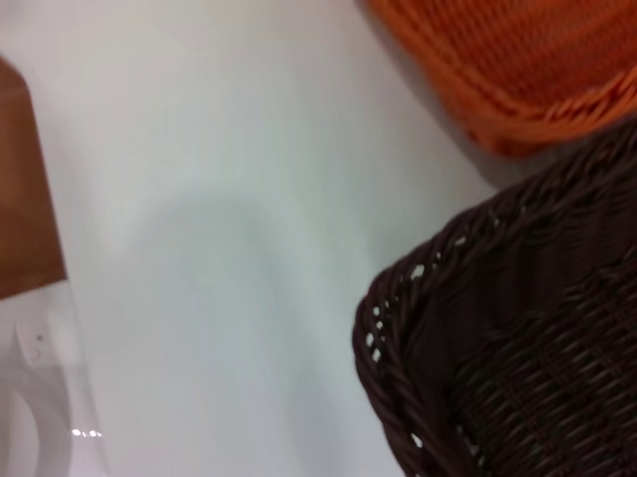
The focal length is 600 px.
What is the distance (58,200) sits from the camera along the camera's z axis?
0.341 m

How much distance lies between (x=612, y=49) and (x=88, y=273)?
0.319 meters

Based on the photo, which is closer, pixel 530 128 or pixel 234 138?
pixel 530 128

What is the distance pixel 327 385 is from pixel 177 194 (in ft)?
0.439

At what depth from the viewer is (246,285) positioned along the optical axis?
12.70 inches

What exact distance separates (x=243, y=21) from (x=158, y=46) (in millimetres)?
53

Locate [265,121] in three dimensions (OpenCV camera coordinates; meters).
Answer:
(-0.034, -0.068, 0.346)

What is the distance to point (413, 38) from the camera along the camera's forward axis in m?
0.276

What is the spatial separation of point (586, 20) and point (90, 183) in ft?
0.979

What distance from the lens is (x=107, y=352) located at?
319 millimetres

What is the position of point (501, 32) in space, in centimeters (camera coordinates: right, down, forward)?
(10.2, -12.0, 35.2)

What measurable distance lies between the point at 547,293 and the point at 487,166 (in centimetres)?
7.6

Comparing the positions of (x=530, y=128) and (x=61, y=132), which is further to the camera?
(x=61, y=132)

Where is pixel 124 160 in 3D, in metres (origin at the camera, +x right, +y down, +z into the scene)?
(-0.114, -0.045, 0.344)

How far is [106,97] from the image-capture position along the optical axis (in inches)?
13.98

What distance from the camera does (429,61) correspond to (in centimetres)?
27.1

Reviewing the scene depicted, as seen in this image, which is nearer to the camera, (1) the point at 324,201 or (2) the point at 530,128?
(2) the point at 530,128

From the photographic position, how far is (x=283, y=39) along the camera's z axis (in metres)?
0.357

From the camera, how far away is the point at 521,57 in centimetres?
34.7

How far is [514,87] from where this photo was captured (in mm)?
343

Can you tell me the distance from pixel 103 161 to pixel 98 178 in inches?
0.41
